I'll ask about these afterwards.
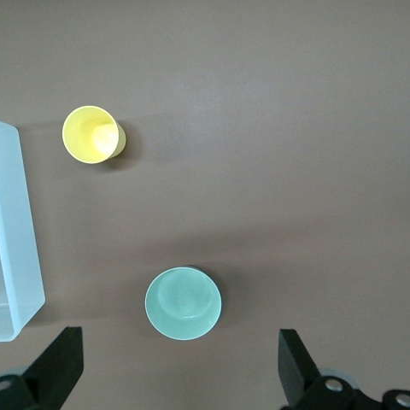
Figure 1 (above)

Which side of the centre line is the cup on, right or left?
left
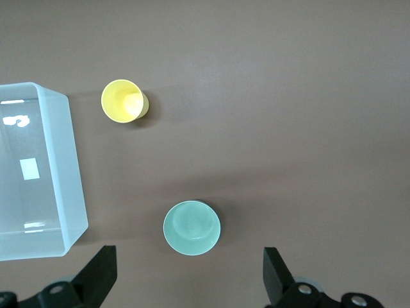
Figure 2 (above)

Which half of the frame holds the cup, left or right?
left
